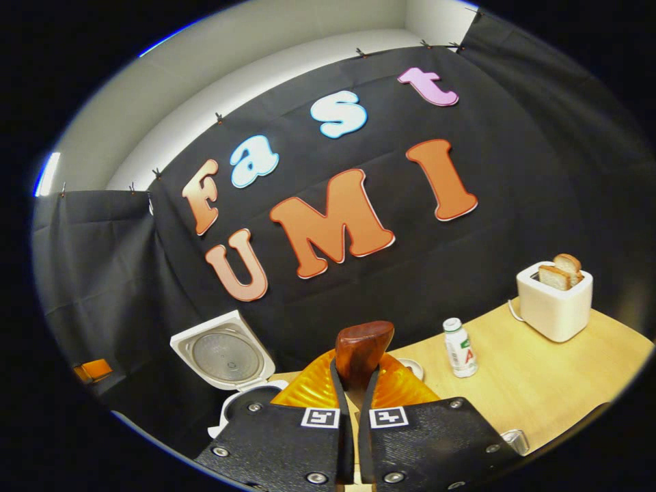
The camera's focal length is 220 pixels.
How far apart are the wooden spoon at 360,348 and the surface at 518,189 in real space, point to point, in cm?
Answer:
84.4
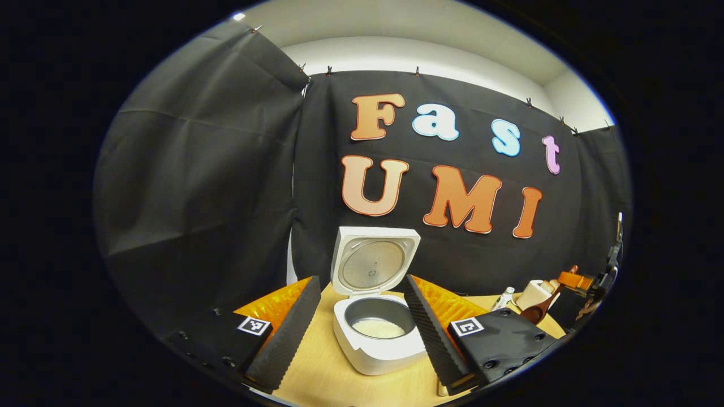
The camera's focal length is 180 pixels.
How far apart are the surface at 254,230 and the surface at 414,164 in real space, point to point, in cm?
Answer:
81.1
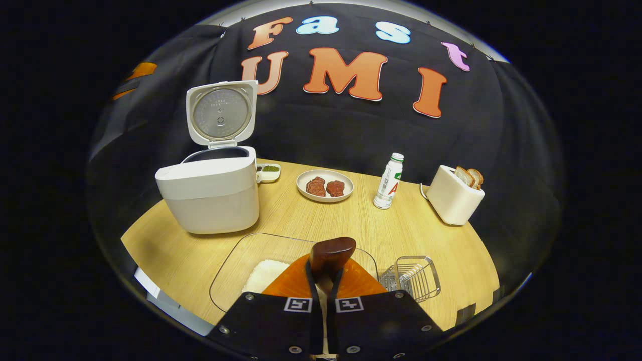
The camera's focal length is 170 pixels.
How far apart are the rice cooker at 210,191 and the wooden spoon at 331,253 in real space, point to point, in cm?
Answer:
25.6
